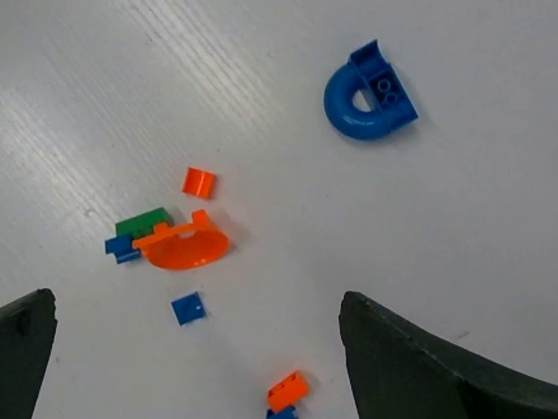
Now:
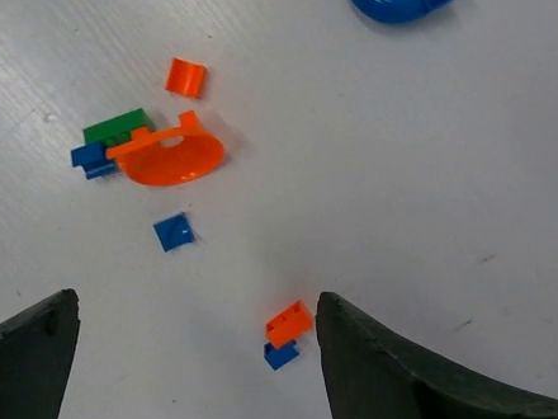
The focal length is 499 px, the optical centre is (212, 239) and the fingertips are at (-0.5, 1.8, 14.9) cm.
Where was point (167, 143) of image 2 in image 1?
[183, 235]
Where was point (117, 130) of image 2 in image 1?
[142, 224]
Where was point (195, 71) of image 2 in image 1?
[206, 177]
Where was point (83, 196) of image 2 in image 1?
[113, 277]
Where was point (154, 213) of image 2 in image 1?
[171, 293]
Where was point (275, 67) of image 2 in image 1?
[271, 174]
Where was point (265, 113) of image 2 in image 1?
[264, 211]
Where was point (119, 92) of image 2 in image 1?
[146, 193]
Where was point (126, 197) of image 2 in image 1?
[148, 279]
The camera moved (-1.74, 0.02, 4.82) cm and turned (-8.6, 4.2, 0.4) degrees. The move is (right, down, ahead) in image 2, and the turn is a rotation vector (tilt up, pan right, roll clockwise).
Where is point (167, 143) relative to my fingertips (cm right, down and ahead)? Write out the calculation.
Match in image 1: (183, 235)
Lens distortion: small
With the camera's turn undone = (183, 235) rotated by (8.6, -4.2, -0.4) degrees = (145, 159)
Disparity in x = 145 - 167 = -22 px
Pixels from centre = 145 - 212 = -67 px
Depth = (focal length · move right - pixels from centre · move ahead) / disparity = (499 · (-1.74) - (-67) · 4.82) / (-22) = (-868.26 - (-322.94)) / (-22) = -545.32 / (-22) = 24.8 cm
Right of the camera = (x - centre x) · depth / focal length = (167 - 212) · 24.8 / 499 = -2.2 cm
Down from the camera = (y - centre y) · depth / focal length = (143 - 239) · 24.8 / 499 = -4.8 cm
From the fingertips = (right, down, depth) - fingertips = (-2.2, -4.8, 24.8) - (-0.5, 1.8, 14.9) = (-1.7, -6.6, 9.9) cm
Is that point where the fingertips would close? no
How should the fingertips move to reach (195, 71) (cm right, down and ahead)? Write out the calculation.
Match in image 1: (206, 177)
Lens distortion: small
With the camera's turn undone = (206, 177) rotated by (8.6, -4.2, -0.4) degrees = (168, 99)
Disparity in y = 99 - 71 = 28 px
Pixels from centre = 99 - 239 = -140 px
Depth = (focal length · move down - pixels from centre · move ahead) / disparity = (499 · 0.02 - (-140) · 4.82) / 28 = (9.98 - (-674.8)) / 28 = 684.78 / 28 = 24.5 cm
Right of the camera = (x - centre x) · depth / focal length = (195 - 212) · 24.5 / 499 = -0.8 cm
Down from the camera = (y - centre y) · depth / focal length = (71 - 239) · 24.5 / 499 = -8.2 cm
From the fingertips = (right, down, depth) - fingertips = (-0.8, -8.2, 24.5) - (-0.5, 1.8, 14.9) = (-0.3, -10.0, 9.6) cm
Is that point where the fingertips would close? no
